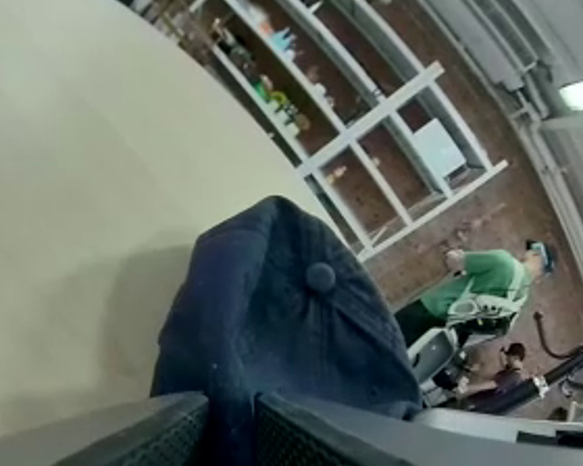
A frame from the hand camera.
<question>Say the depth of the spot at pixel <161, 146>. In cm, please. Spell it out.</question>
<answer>thirty centimetres</answer>
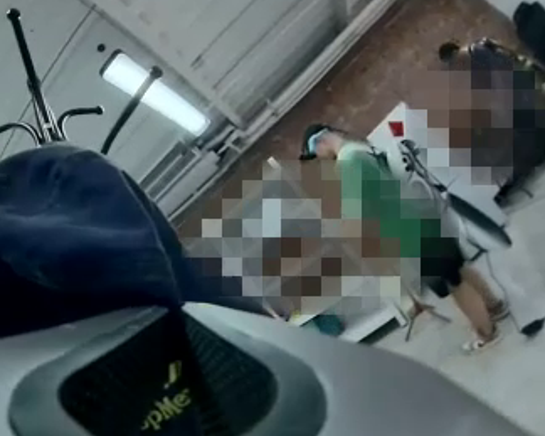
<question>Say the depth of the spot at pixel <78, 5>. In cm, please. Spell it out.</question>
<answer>eighty-six centimetres</answer>
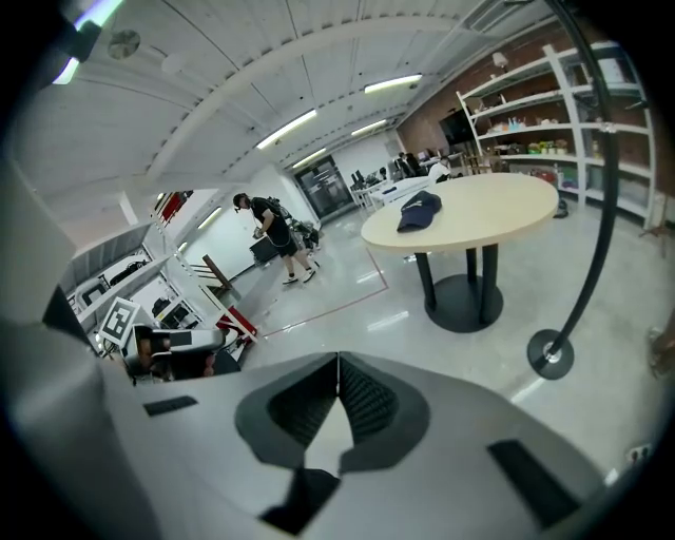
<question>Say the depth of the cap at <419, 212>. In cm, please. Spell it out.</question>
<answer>fifty-four centimetres</answer>
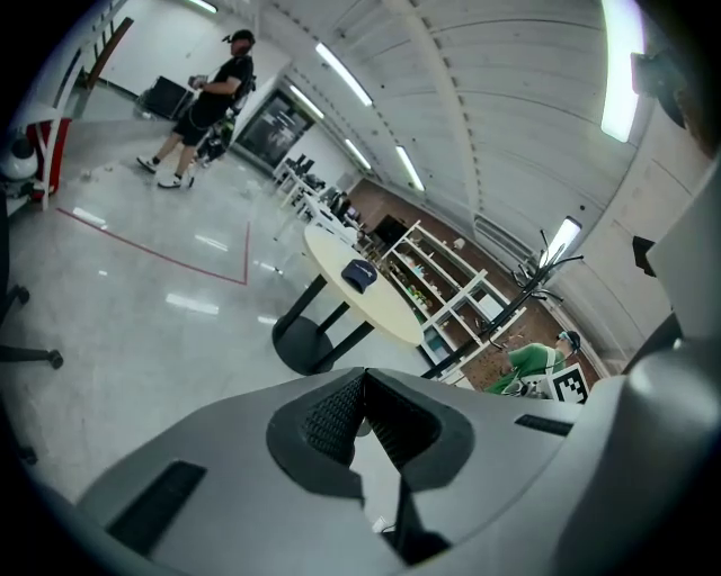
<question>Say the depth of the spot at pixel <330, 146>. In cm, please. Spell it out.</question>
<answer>four hundred ninety-seven centimetres</answer>
